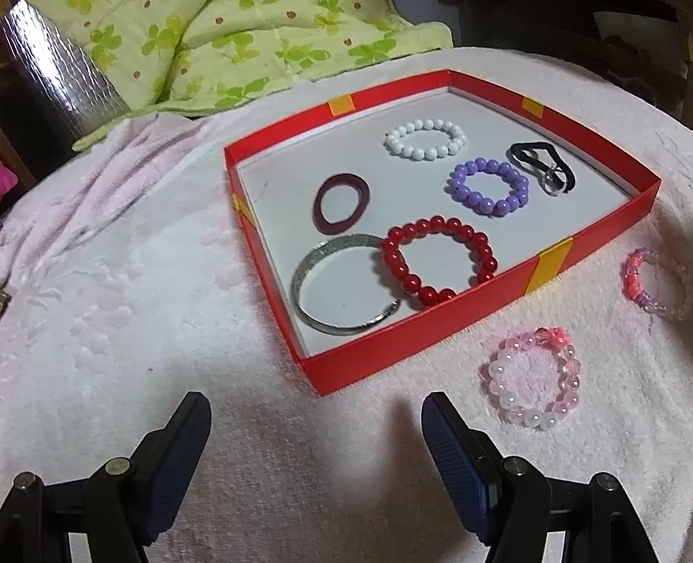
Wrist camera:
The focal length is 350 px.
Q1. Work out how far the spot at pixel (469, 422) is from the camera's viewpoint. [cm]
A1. About 12.8 centimeters from the camera.

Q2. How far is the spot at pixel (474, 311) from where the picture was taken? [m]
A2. Close to 0.147 meters.

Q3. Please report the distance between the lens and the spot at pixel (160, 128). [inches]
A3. Close to 18.0 inches.

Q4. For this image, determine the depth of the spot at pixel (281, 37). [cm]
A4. Around 60.7 centimeters.

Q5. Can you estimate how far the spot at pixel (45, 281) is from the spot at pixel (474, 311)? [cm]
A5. 49.0 centimeters

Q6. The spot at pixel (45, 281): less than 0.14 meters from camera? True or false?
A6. False.

